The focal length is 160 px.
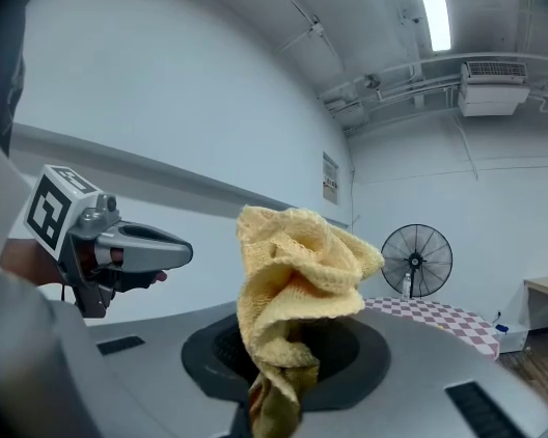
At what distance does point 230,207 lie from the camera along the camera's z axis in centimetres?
101.0

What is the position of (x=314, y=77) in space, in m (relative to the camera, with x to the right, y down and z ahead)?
(0.487, -1.804, 1.535)

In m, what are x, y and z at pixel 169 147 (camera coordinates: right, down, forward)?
(-0.487, -0.325, 0.625)

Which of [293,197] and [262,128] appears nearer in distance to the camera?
[262,128]

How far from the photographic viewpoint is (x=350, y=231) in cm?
223.1

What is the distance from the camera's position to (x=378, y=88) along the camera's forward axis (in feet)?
4.572

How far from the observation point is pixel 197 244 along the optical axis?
84.2 centimetres

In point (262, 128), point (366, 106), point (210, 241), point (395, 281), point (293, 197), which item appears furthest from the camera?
point (366, 106)

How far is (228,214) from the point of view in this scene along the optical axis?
998 millimetres

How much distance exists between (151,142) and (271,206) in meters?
0.903

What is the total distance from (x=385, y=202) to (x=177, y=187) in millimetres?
2424

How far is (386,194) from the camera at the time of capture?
194.5 cm

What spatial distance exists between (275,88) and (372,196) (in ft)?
6.364

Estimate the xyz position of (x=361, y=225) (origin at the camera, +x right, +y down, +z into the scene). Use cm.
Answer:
(131.4, 10.5, 214.4)

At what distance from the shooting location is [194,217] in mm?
840

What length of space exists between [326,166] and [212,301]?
1783 mm

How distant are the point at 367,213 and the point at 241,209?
1.931 metres

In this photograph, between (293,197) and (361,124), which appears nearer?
(293,197)

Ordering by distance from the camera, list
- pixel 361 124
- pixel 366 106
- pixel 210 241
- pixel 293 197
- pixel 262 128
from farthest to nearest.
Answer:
pixel 361 124
pixel 366 106
pixel 293 197
pixel 262 128
pixel 210 241

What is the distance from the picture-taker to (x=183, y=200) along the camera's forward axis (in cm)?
79.9

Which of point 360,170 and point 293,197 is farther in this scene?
point 360,170

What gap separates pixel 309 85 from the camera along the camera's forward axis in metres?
1.621

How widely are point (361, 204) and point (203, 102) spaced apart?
2.325 m
